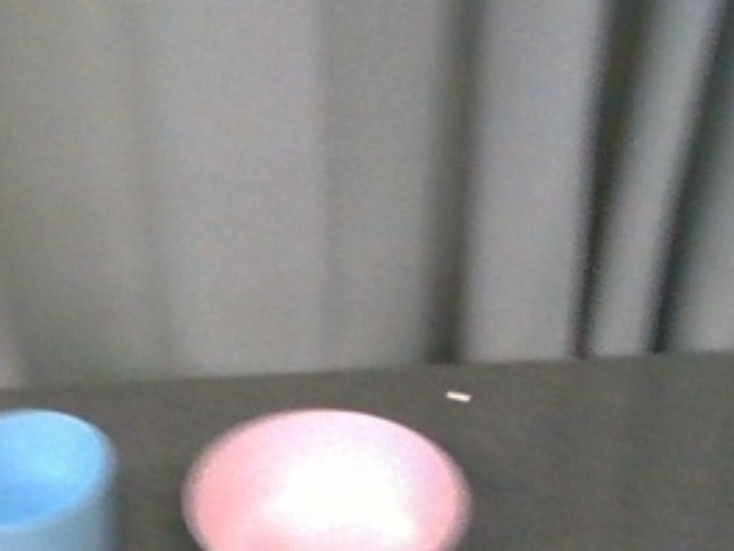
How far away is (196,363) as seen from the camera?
65.3 cm

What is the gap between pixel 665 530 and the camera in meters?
0.543

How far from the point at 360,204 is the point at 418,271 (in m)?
0.067

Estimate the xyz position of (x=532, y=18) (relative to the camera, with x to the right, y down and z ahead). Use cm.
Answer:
(7.5, -11.9, 55.5)

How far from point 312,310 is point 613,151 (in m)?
0.177

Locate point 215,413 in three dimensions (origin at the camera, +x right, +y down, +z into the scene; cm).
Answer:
(-8.6, 7.8, 62.4)

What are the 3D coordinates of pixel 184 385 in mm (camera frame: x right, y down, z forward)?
(-108, 65, 647)

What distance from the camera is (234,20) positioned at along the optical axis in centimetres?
53.4

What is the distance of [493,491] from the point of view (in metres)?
0.565

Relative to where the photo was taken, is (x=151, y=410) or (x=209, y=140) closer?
(x=209, y=140)

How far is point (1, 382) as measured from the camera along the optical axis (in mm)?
635

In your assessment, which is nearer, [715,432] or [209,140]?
[209,140]

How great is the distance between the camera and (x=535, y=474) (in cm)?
58.0

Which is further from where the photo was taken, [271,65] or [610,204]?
[610,204]

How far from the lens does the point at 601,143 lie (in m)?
0.611

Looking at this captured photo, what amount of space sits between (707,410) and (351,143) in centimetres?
24.3

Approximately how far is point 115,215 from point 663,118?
11.33 inches

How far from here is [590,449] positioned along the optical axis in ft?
1.960

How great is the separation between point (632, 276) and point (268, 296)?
0.201m

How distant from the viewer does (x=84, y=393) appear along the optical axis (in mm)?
639

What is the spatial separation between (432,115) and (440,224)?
66 millimetres
